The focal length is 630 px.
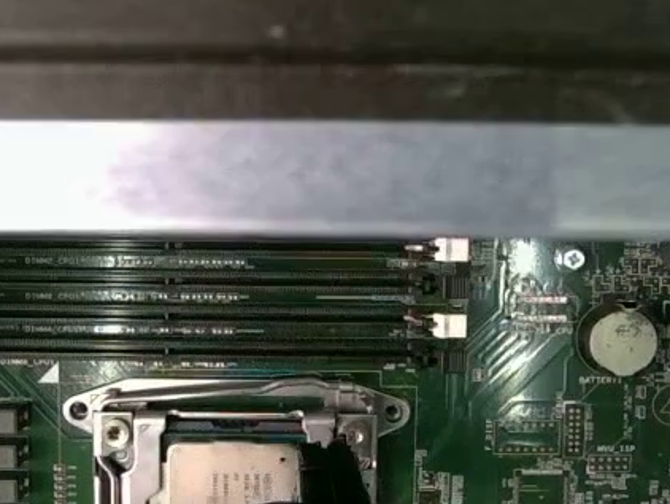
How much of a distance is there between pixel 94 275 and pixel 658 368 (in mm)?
171

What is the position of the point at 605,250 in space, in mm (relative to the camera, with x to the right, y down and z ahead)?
(80, 0, 193)

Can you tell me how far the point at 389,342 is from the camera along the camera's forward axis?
0.186 metres

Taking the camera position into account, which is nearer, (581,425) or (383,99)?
(383,99)

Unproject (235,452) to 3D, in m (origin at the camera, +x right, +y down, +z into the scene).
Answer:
(-0.029, 0.057, 0.178)

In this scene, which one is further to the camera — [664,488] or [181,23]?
[664,488]

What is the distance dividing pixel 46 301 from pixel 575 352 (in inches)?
6.23

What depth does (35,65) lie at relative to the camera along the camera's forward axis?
1.38 inches

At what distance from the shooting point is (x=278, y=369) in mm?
185

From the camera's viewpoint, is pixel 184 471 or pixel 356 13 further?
pixel 184 471

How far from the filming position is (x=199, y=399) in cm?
18.3

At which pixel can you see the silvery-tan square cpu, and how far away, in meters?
(227,477), 0.179 meters

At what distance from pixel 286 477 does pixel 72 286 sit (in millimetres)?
83

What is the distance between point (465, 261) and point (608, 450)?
77mm

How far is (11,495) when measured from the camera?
6.92 inches

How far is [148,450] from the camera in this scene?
177mm

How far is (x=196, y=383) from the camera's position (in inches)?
7.23

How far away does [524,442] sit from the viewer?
19.3 centimetres
